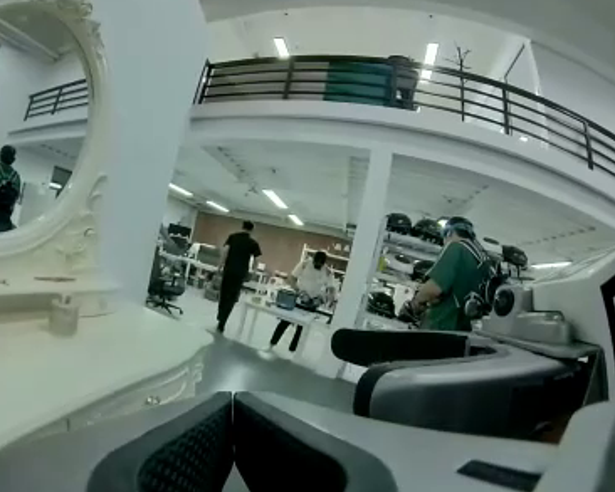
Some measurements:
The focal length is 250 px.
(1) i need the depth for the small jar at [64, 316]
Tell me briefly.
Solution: 0.35 m from the camera.
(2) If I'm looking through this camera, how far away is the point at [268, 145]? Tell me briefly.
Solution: I'd estimate 3.12 m.
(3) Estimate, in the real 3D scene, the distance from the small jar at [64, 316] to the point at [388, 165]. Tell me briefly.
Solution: Around 2.80 m.
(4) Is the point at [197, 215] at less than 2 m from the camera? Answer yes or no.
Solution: no
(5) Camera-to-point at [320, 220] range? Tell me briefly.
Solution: The point at [320, 220] sits about 5.08 m away.
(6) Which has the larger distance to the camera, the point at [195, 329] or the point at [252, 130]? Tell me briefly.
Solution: The point at [252, 130] is deeper.
